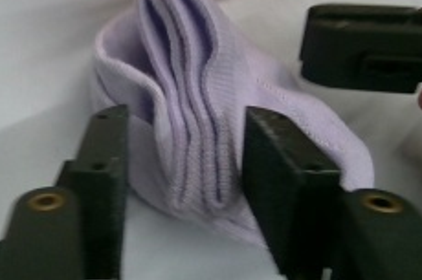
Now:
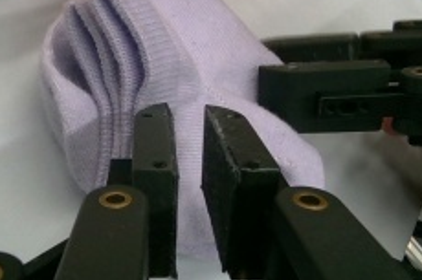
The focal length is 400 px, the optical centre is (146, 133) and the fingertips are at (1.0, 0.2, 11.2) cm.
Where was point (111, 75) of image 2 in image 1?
[178, 55]
